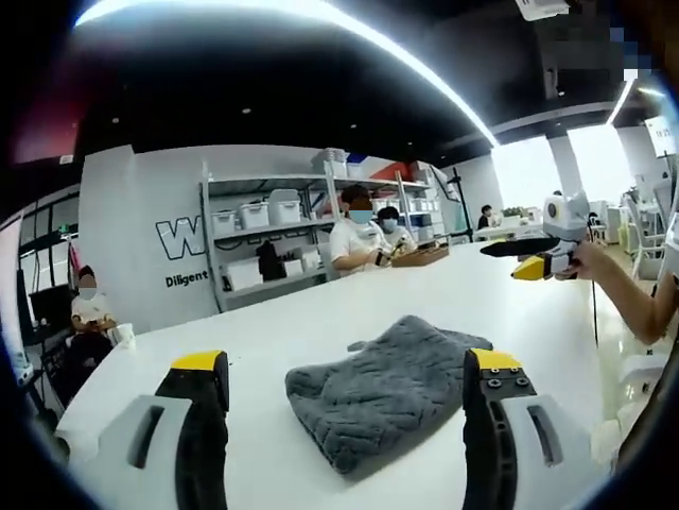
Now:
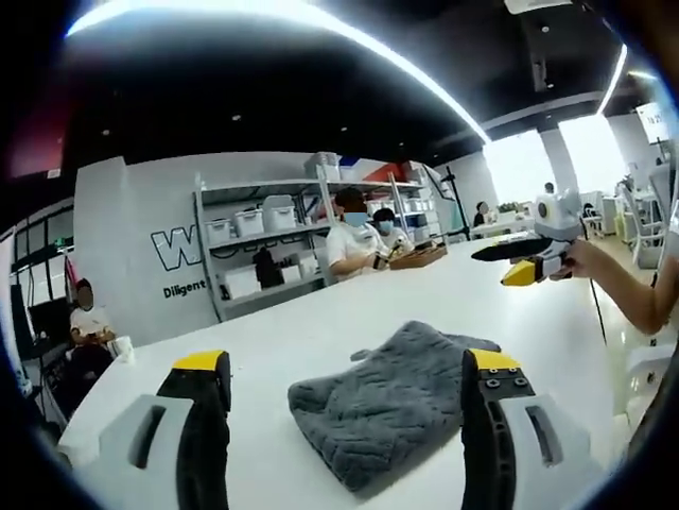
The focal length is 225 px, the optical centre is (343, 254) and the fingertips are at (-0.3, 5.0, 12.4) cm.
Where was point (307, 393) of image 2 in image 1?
[304, 379]
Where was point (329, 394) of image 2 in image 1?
[325, 381]
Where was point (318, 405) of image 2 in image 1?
[314, 390]
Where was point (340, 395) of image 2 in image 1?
[335, 383]
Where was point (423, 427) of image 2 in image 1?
[413, 415]
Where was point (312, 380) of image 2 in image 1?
[309, 367]
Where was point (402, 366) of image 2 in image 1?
[397, 357]
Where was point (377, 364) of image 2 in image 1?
[372, 355]
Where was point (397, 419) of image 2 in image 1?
[388, 405]
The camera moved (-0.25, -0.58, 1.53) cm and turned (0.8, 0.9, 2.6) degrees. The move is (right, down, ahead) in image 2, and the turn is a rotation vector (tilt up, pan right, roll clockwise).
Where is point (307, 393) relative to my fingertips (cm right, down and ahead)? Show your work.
Match in image 1: (304, 379)
Lens distortion: too large to triangulate
Depth by eye: about 23.3 cm
Right of the camera: about -4.5 cm
Down from the camera: about 16.8 cm
Offset = (right, down, depth) - fingertips = (-4.5, 16.8, 23.3) - (-0.3, 5.0, 12.4) = (-4.2, 11.8, 10.9) cm
Between the fingers? no
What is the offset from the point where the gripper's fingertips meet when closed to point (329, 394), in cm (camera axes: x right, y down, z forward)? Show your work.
Match in image 1: (325, 381)
Lens distortion: too large to triangulate
Depth by eye: about 24.1 cm
Right of the camera: about -1.8 cm
Down from the camera: about 17.4 cm
Offset = (right, down, depth) - fingertips = (-1.8, 17.4, 24.1) - (-0.3, 5.0, 12.4) = (-1.5, 12.4, 11.7) cm
Between the fingers? no
